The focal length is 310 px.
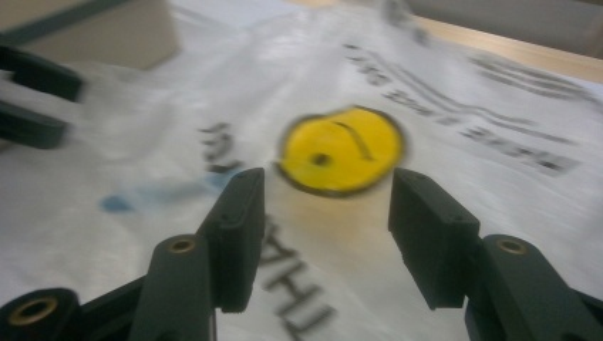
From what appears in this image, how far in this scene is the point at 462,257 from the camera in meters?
0.073

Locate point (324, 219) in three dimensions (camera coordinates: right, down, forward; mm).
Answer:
(17, 35, 223)

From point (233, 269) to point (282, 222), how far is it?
15.0 cm

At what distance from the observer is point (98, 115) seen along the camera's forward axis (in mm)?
310

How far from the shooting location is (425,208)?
8.1cm

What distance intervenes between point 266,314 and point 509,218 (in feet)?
0.584

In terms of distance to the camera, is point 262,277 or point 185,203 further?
point 185,203

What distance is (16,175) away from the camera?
26.8 cm

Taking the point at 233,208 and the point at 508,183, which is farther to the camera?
the point at 508,183

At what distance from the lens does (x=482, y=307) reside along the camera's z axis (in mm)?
67

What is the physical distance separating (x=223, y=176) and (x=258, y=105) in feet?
0.285

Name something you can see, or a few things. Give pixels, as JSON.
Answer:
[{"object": "smiley", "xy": [342, 149]}]

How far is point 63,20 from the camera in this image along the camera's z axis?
275 millimetres

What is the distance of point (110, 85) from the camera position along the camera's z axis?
33.9 centimetres

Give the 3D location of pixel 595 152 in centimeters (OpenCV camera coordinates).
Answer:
(23.7, -1.4, 24.7)

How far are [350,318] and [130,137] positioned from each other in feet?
0.815

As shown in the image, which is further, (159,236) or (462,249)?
(159,236)

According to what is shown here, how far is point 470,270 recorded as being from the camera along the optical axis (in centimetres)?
7.2
